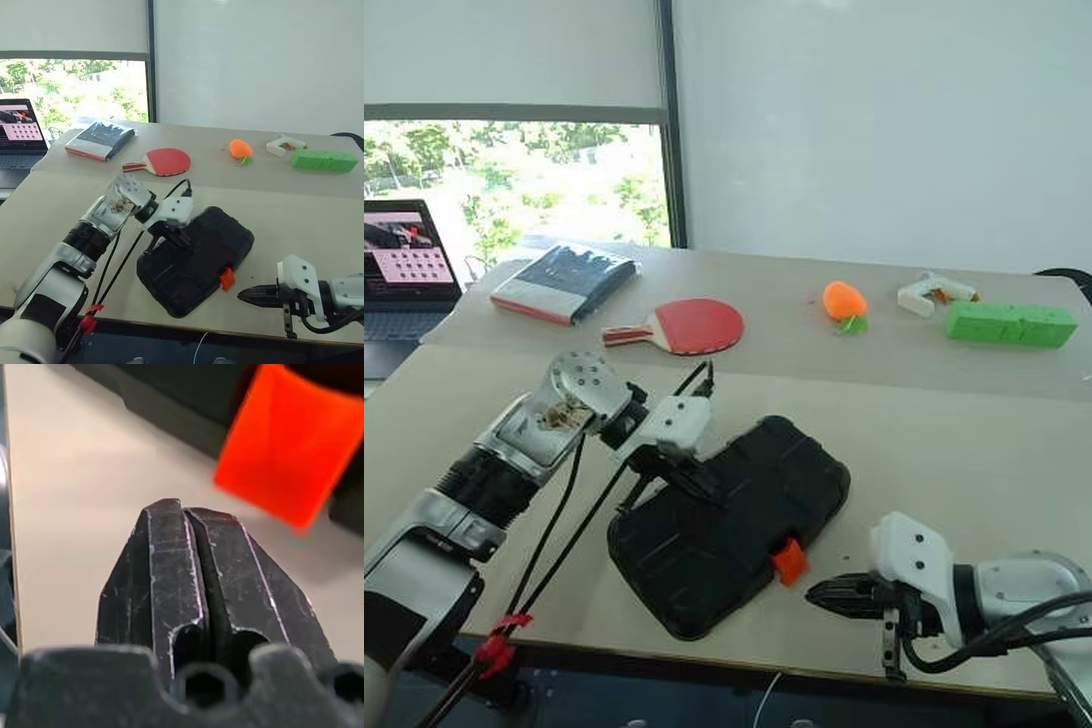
How far does the camera sit from the latch located at (298, 441) in cm? Reply in plain English. -> The latch located at (298, 441) lies at roughly 12.9 cm from the camera.
distance from camera to pixel (271, 386) in cm? Reply in plain English. -> The estimated depth of pixel (271, 386) from the camera is 12.4 cm.
In the actual world, the latch located at (298, 441) is how far from pixel (339, 726) in cm? Reply in plain English. -> Between the latch located at (298, 441) and pixel (339, 726), the distance is 9.3 cm.
If I'm looking through this camera, how far away is pixel (339, 726) in cm? Reply in plain English. -> From the lens, pixel (339, 726) is about 4.9 cm away.
What's the length of the vector from pixel (178, 477) to pixel (51, 414) in cm? Reply in plain English. -> Pixel (51, 414) lies at a distance from pixel (178, 477) of about 5.1 cm.
Can you tell me which is farther away, pixel (251, 364) or pixel (115, 395)? Reply in plain English. -> Of pixel (251, 364) and pixel (115, 395), the more remote from the camera is pixel (115, 395).
In this picture, how far from the camera is pixel (83, 402) in cm? Reply in plain English. -> Pixel (83, 402) is at a depth of 17.4 cm.
What distance separates pixel (51, 414) from the camera in cm? Reply in plain English. -> The distance between the lens and pixel (51, 414) is 17.0 cm.
